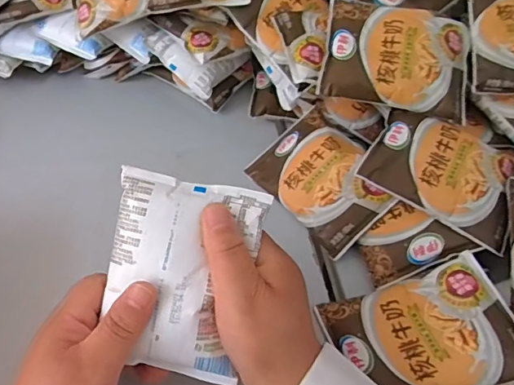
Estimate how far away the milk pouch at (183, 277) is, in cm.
30.4
